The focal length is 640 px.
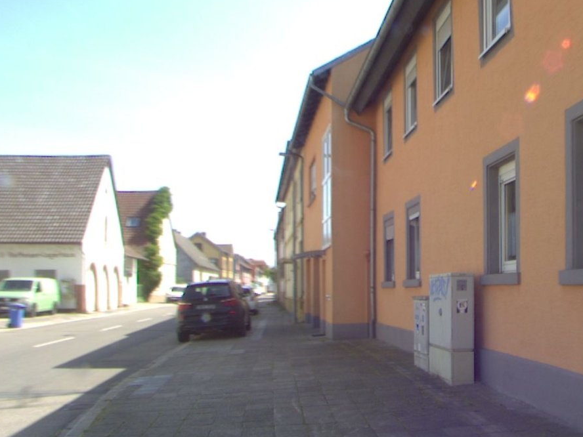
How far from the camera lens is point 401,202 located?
1346 cm

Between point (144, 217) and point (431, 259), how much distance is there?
59431 millimetres

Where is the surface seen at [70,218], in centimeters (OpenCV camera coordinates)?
(-1282, 11, 4134)

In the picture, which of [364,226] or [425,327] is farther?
[364,226]

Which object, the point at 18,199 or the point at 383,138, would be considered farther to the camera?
the point at 18,199

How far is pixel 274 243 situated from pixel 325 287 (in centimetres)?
4115

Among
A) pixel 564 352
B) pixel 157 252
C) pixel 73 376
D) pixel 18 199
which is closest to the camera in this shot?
pixel 564 352

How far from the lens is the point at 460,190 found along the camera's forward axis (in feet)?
30.8

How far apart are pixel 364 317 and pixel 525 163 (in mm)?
9589

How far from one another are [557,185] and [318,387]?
411 cm

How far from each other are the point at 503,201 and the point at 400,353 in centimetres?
477

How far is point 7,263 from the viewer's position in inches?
1608

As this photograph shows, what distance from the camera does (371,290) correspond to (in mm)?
16057

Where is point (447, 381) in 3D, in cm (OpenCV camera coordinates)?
(207, 209, 829)

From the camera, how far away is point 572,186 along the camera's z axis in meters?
5.90

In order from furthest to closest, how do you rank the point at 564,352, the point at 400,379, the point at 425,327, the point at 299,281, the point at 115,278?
the point at 115,278
the point at 299,281
the point at 425,327
the point at 400,379
the point at 564,352

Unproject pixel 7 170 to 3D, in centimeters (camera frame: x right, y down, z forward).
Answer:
(-1796, -281, 4595)

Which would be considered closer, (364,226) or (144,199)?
(364,226)

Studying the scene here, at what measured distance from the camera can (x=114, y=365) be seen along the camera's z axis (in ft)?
44.1

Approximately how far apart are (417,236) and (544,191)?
20.7 ft

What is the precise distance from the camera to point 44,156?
4686cm

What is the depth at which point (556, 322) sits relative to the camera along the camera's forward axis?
6.09 meters

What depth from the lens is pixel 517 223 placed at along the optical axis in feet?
23.7
